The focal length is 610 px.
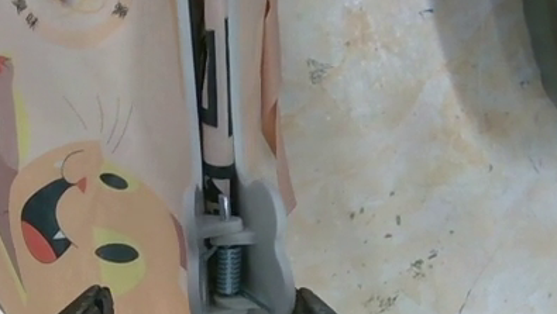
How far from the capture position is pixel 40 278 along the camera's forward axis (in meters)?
0.20

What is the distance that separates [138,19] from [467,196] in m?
0.22

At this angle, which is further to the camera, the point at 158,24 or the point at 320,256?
the point at 320,256

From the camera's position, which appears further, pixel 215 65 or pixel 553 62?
pixel 553 62

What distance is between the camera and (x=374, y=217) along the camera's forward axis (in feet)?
1.05

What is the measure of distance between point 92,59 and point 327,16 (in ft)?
0.51

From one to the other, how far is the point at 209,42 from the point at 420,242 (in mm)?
221

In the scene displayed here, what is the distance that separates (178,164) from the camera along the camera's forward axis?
0.18m

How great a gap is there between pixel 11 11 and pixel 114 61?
32 millimetres

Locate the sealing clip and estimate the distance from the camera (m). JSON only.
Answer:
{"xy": [233, 248], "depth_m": 0.143}

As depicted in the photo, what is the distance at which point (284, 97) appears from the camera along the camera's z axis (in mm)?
301

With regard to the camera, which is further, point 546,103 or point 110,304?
point 546,103

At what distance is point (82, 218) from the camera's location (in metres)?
0.19

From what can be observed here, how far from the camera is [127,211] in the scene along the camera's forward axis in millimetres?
185

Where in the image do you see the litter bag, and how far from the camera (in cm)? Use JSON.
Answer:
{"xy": [69, 99], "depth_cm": 17.2}

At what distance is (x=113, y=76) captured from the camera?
169 mm

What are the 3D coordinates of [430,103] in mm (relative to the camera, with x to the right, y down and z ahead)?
(73, -25, 314)

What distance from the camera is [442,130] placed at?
0.32 metres

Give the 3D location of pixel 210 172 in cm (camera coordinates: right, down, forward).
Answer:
(-1.6, 0.4, 14.3)
